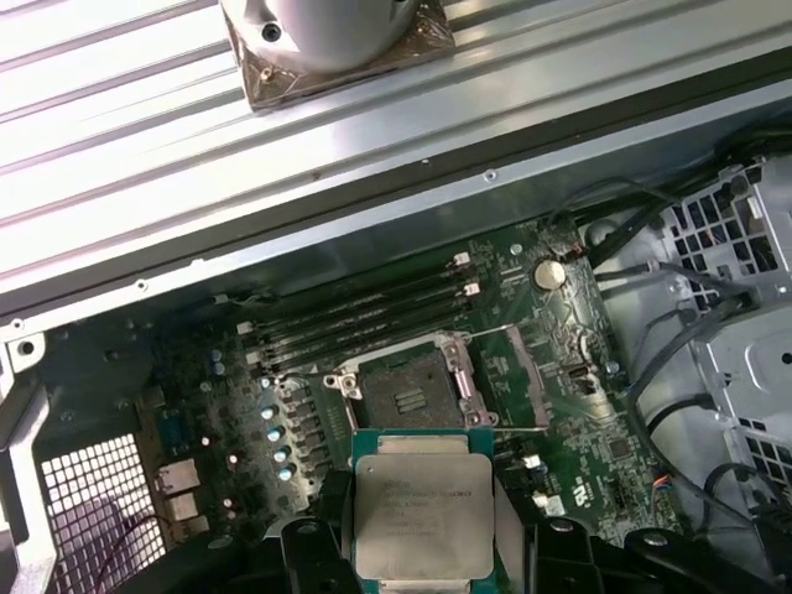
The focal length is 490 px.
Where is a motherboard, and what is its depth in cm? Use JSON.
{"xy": [483, 331], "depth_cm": 32.7}
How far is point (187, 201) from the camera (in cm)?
36.3
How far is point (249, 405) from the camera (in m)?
0.327
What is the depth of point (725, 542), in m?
0.318
